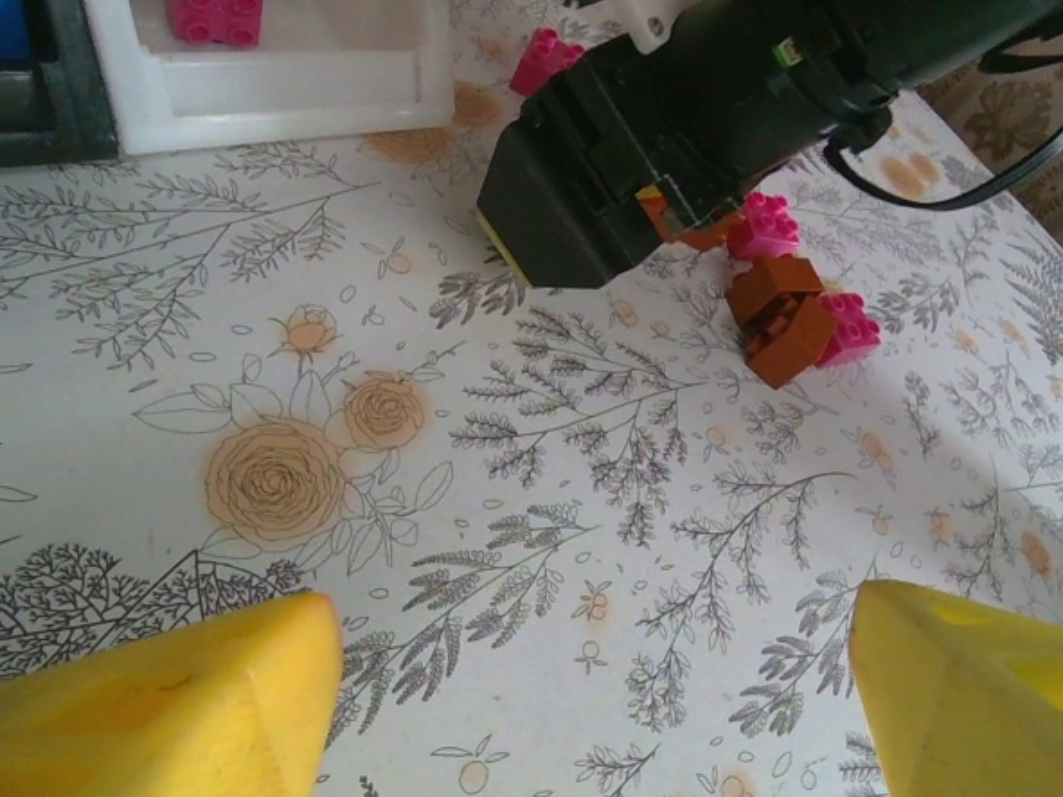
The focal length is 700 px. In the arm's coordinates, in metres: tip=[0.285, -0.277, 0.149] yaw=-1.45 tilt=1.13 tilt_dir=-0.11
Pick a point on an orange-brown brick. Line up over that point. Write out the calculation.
Orange-brown brick: at (777, 315)
Spot straight below the gripper: (391, 747)
Gap right in the picture ~ 0.148 m
Gap up in the picture ~ 0.184 m
Picture right, in the arm's axes = (cos(yaw), sin(yaw)) = (cos(-1.45), sin(-1.45)) = (0.121, -0.993)
Picture up, in the arm's axes = (-sin(yaw), cos(yaw)) = (0.993, 0.121)
Move = gap right * picture right + gap up * picture up = 0.148 * (0.121, -0.993) + 0.184 * (0.993, 0.121) = (0.201, -0.125) m
Goal = tip + move = (0.285, -0.277) + (0.201, -0.125) = (0.486, -0.402) m
Distance to move = sqrt(0.201**2 + (-0.125)**2) = 0.237 m
Lined up before the move (within 0.02 m)? 0.237 >= 0.02, so no
